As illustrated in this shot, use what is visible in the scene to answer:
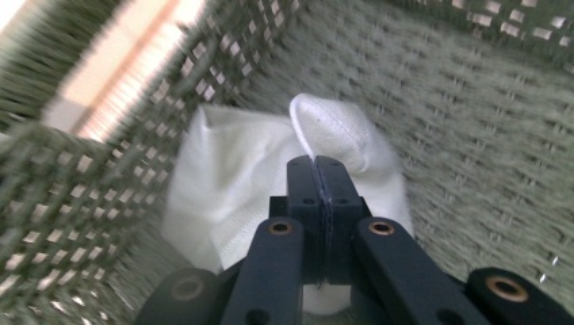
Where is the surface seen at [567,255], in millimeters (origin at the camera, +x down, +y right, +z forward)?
(43, 129, 134)

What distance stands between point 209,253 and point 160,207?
0.045 metres

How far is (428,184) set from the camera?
0.154m

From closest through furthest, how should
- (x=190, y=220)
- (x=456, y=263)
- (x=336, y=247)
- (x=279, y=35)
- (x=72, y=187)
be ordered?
1. (x=336, y=247)
2. (x=72, y=187)
3. (x=456, y=263)
4. (x=190, y=220)
5. (x=279, y=35)

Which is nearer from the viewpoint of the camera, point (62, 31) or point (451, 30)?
point (62, 31)

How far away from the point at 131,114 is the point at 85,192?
0.135 feet

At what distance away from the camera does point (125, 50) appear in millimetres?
215

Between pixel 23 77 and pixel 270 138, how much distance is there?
4.10 inches

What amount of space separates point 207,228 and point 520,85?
0.603ft

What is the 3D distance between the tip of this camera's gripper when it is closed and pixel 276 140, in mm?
57

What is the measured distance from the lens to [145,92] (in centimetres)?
12.9

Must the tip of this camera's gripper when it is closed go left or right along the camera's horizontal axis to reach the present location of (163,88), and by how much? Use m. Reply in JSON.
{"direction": "left", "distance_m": 0.065}

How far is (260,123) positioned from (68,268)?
125 mm

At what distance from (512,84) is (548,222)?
72 millimetres

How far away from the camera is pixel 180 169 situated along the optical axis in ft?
0.527

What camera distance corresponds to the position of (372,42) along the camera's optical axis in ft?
0.581

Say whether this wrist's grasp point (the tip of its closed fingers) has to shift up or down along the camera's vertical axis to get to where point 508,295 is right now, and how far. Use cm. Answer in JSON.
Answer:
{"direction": "down", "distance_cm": 1.8}

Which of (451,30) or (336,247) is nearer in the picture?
(336,247)

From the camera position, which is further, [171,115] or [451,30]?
[451,30]

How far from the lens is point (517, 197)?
143mm

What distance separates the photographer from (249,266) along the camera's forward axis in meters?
0.060

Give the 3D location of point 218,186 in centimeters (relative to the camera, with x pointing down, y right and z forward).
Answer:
(1.3, -3.6, 15.8)

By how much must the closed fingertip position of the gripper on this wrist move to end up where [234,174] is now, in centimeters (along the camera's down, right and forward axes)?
(0.0, -3.7, 4.8)

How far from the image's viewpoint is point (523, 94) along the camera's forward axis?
152 millimetres

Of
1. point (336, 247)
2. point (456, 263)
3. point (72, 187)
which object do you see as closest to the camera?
point (336, 247)

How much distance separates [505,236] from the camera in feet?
0.464

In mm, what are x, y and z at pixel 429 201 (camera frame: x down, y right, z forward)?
(21, 75, 153)
